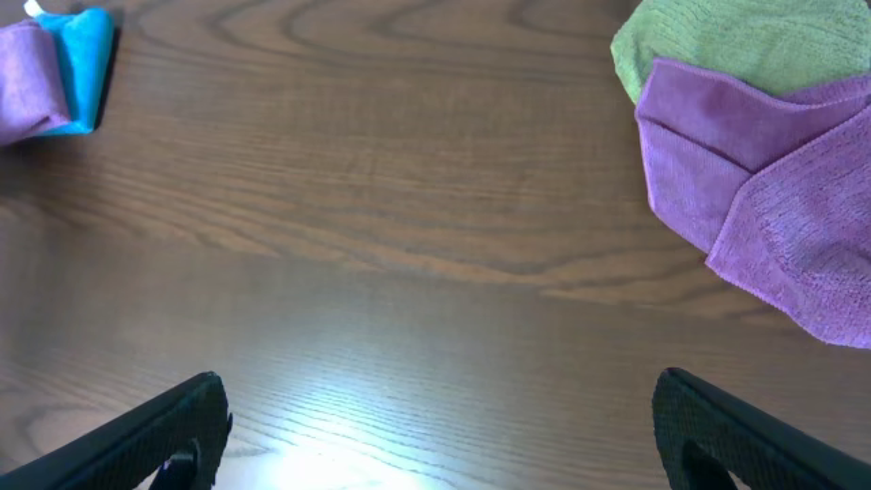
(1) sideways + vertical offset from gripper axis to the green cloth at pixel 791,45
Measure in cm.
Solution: right 25.7 cm; up 7.0 cm
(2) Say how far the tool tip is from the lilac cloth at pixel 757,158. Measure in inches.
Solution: approximately 14.2 in
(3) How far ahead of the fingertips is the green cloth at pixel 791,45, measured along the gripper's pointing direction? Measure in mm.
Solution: approximately 275 mm
